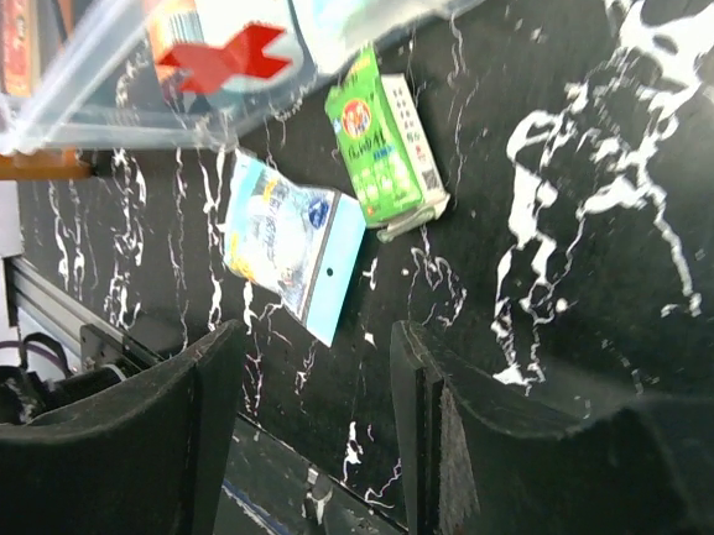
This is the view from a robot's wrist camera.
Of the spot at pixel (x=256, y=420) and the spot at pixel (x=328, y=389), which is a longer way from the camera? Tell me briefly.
That would be the spot at pixel (x=256, y=420).

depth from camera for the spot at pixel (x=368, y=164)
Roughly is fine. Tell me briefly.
209 millimeters, roughly.

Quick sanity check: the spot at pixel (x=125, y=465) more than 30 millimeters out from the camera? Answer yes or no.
yes

